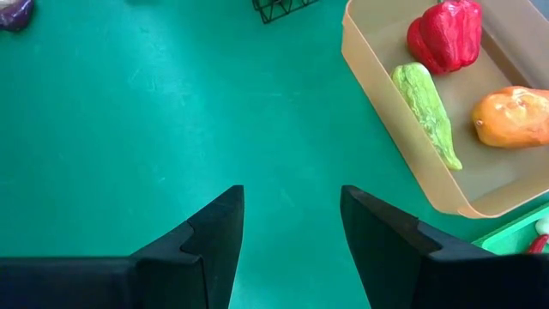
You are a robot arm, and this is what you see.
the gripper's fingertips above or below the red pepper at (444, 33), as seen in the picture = below
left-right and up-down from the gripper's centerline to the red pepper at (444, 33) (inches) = right: 6.8 and up: 2.8
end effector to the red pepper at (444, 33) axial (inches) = 8.9
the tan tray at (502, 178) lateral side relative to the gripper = right
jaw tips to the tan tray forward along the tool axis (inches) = 7.0
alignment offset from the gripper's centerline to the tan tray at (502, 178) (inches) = right: 9.4 and down: 3.0
